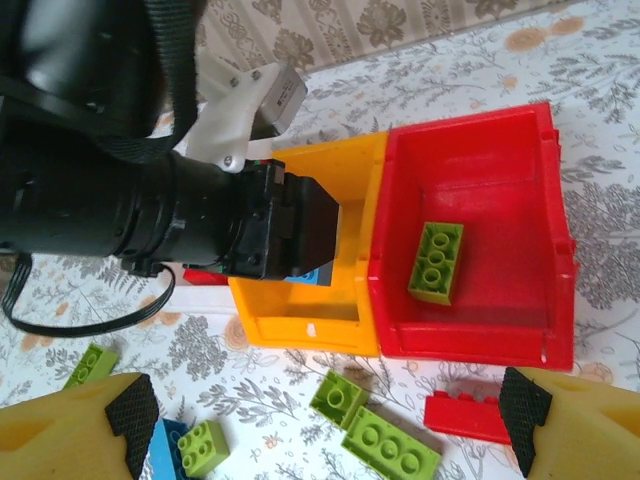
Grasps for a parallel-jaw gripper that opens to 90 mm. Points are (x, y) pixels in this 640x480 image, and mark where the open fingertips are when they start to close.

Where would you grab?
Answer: [[465, 459], [467, 381]]

